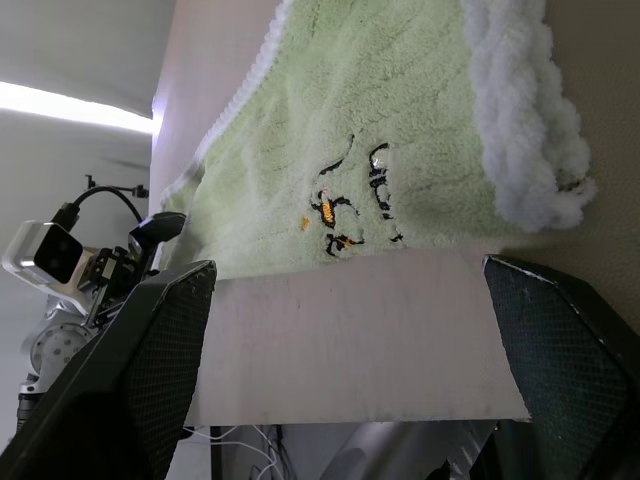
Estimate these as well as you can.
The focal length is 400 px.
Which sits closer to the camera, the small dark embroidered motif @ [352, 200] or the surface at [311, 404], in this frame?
The small dark embroidered motif @ [352, 200].
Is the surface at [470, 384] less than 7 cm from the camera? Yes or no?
No.
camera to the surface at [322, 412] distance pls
17.7 cm.
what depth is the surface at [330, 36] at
14.8 cm.
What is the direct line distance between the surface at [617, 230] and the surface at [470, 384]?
5.4 cm.
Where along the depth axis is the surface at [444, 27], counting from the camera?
9.7 cm.
